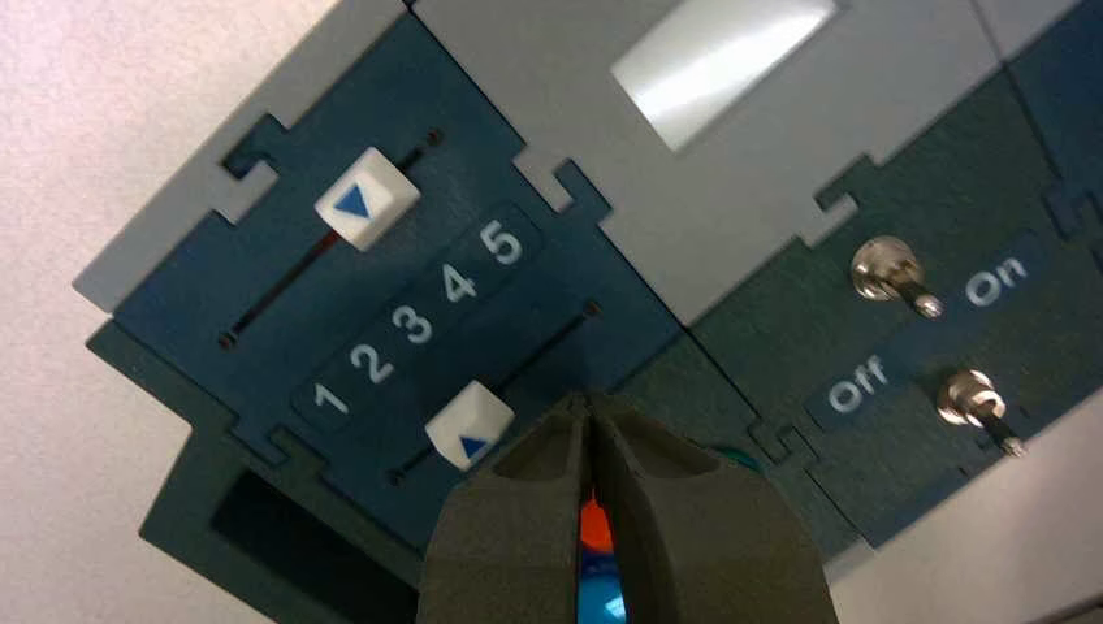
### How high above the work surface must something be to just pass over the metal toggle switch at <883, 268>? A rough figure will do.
It reaches 4 inches.

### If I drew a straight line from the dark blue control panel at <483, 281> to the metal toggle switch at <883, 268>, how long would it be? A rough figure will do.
That's roughly 4 inches.

